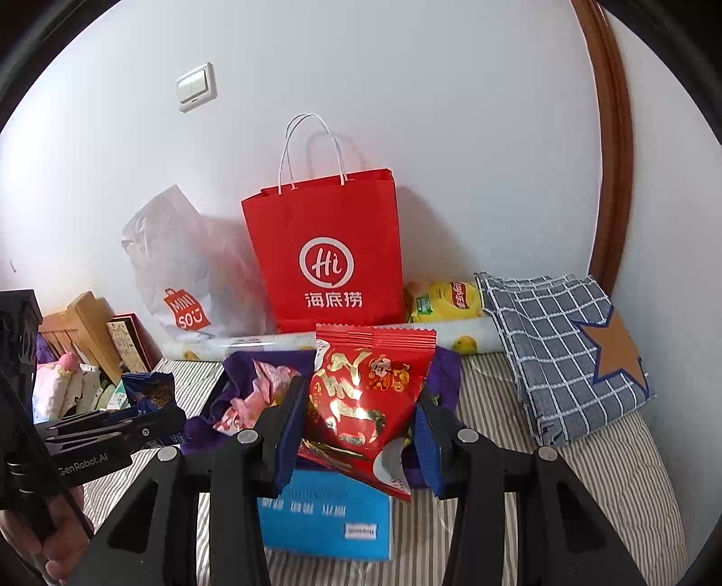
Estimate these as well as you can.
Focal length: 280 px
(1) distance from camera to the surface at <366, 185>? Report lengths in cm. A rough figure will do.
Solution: 33 centimetres
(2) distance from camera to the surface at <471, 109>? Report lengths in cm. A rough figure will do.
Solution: 34 centimetres
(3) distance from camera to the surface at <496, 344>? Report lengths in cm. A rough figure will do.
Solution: 40 centimetres
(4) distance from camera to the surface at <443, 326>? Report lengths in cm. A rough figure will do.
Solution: 42 centimetres
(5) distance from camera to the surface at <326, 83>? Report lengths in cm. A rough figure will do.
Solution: 34 centimetres
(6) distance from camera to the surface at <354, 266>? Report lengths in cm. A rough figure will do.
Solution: 41 centimetres
